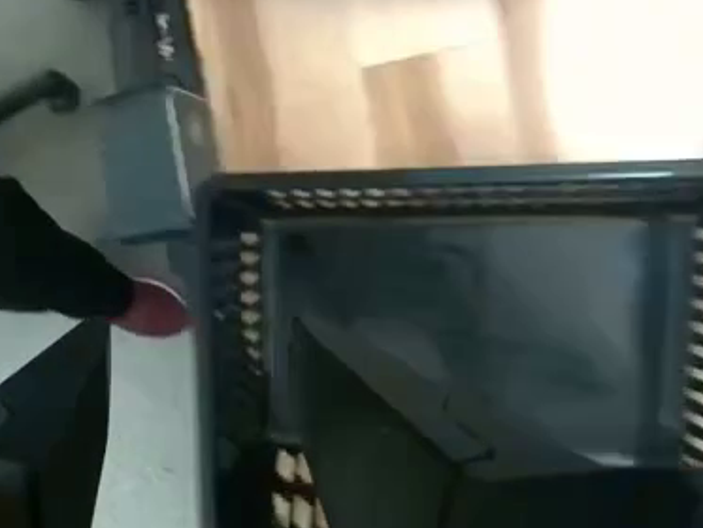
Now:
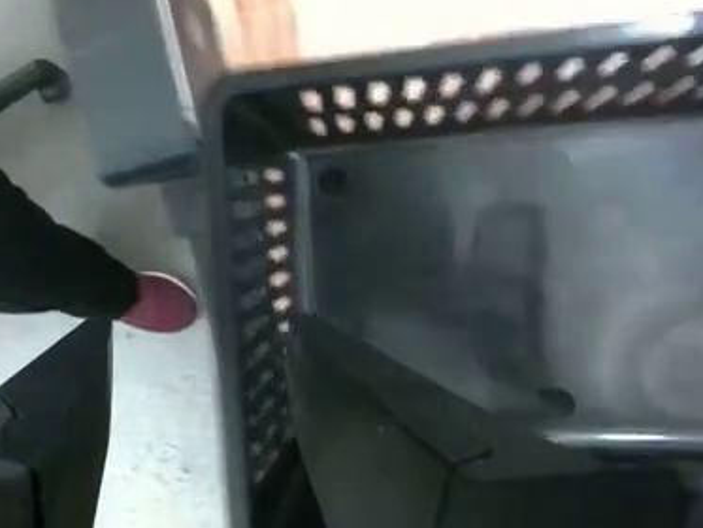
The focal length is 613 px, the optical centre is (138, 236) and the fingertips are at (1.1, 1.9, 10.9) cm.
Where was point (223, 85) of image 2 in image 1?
[214, 182]
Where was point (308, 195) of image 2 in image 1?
[276, 251]
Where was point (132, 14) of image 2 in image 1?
[147, 124]
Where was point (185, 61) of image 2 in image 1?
[186, 160]
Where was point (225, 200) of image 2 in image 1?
[208, 261]
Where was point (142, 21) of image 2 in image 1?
[154, 130]
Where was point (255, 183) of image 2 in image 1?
[233, 246]
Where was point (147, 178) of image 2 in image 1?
[150, 239]
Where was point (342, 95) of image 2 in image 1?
[308, 192]
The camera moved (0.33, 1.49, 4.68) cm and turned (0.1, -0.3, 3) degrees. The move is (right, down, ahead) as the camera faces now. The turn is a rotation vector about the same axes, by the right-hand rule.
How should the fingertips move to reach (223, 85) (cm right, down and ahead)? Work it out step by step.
Match in image 1: (214, 182)
Lens distortion: small
Without the rotation = (214, 182) rotated by (-0.1, 0.3, -3) degrees = (214, 179)
Disparity in y = 179 - 85 = 94 px
Pixels from centre = 179 - 236 = -57 px
Depth = (focal length * move down - pixels from centre * move ahead) / disparity = (613 * 1.49 - (-57) * 4.68) / 94 = (913.37 - (-266.76)) / 94 = 1180.13 / 94 = 12.6 cm
Right of the camera = (x - centre x) * depth / focal length = (223 - 138) * 12.6 / 613 = 1.7 cm
Down from the camera = (y - centre y) * depth / focal length = (85 - 236) * 12.6 / 613 = -3.1 cm
From the fingertips = (right, down, depth) - fingertips = (1.7, -3.1, 12.6) - (1.1, 1.9, 10.9) = (0.6, -5.0, 1.7) cm
Between the fingers? no
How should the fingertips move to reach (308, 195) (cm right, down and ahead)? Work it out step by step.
Match in image 1: (276, 251)
Lens distortion: small
Without the rotation = (276, 251) rotated by (-0.1, 0.3, -3) degrees = (280, 245)
Disparity in y = 245 - 195 = 50 px
Pixels from centre = 245 - 236 = 9 px
Depth = (focal length * move down - pixels from centre * move ahead) / disparity = (613 * 1.49 - 9 * 4.68) / 50 = (913.37 - 42.12) / 50 = 871.25 / 50 = 17.4 cm
Right of the camera = (x - centre x) * depth / focal length = (308 - 138) * 17.4 / 613 = 4.8 cm
Down from the camera = (y - centre y) * depth / focal length = (195 - 236) * 17.4 / 613 = -1.2 cm
From the fingertips = (right, down, depth) - fingertips = (4.8, -1.2, 17.4) - (1.1, 1.9, 10.9) = (3.7, -3.1, 6.5) cm
Between the fingers? no
